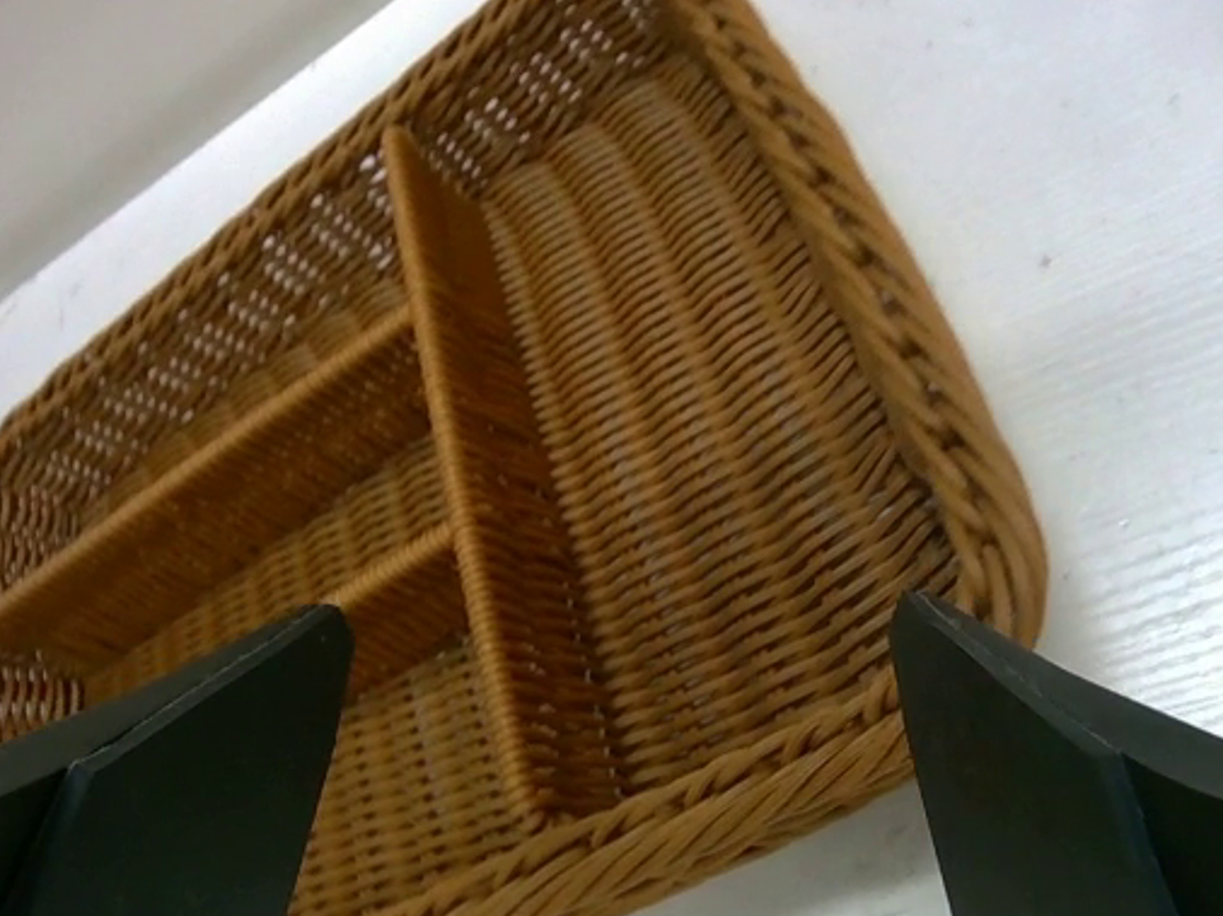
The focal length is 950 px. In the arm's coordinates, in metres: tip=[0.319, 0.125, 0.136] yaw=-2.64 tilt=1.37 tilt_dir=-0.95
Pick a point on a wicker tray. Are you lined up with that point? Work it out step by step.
Wicker tray: at (574, 378)
Going straight down, the gripper lands at: (880, 747)
Error right in the picture ≈ -0.085 m
Error up in the picture ≈ 0.131 m
Picture right, in the arm's axes = (cos(yaw), sin(yaw)) = (cos(-2.64), sin(-2.64)) = (-0.877, -0.481)
Picture up, in the arm's axes = (-sin(yaw), cos(yaw)) = (0.481, -0.877)
Move = error right × picture right + error up × picture up = -0.085 × (-0.877, -0.481) + 0.131 × (0.481, -0.877) = (0.138, -0.074) m
New position = tip + move = (0.319, 0.125) + (0.138, -0.074) = (0.457, 0.051) m
Distance to move = √(0.138² + (-0.074)²) = 0.157 m
Lined up (within 0.02 m)? 0.157 ≥ 0.02, so no
